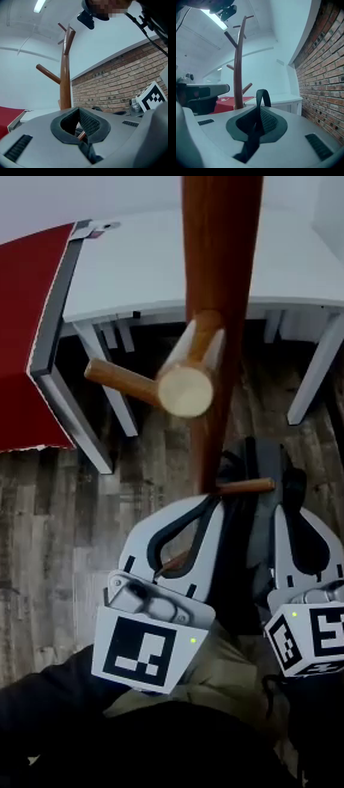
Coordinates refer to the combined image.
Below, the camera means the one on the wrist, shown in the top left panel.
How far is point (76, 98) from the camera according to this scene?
45.05 inches

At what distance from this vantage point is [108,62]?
722mm

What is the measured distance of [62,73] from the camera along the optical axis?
139 millimetres

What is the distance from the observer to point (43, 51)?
0.981 metres

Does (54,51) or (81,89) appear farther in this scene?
(54,51)

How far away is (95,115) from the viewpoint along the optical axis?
2.80 inches

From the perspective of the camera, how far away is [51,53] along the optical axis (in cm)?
118.3

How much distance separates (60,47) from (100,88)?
77.76 inches

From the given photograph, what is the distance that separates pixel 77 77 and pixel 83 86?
259 millimetres

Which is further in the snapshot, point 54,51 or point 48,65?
point 54,51

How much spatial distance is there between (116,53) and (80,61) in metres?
0.643

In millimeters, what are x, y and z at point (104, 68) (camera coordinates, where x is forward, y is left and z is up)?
(758, -337, 248)

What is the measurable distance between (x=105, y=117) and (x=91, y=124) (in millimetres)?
25

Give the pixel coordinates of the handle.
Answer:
(81, 134)

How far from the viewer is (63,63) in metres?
0.150

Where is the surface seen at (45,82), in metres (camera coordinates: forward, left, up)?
(0.940, 0.872, 0.034)

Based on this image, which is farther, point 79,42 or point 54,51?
point 54,51

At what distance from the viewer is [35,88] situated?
2.444ft
